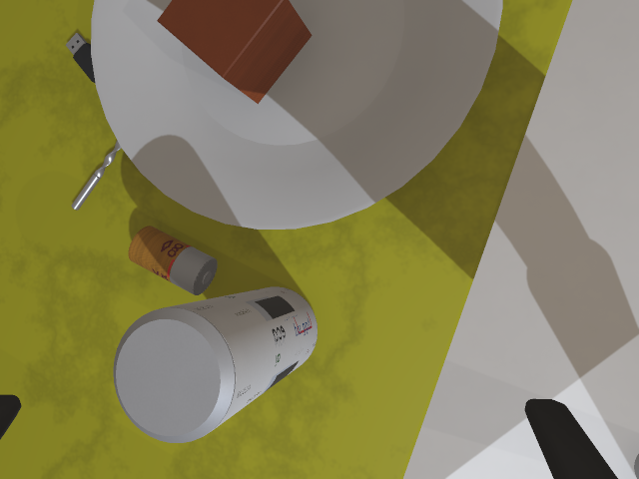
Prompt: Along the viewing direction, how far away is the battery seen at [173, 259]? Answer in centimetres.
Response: I'd say 32.7 centimetres.

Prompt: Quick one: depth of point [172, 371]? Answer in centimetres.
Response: 20.5 centimetres from the camera.

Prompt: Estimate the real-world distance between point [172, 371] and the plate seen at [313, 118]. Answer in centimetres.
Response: approx 18.4 centimetres

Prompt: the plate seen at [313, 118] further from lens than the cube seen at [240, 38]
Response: Yep.

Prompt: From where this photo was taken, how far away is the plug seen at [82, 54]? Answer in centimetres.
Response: The camera is 36.5 centimetres from the plug seen at [82, 54].

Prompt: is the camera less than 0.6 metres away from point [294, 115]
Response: Yep.

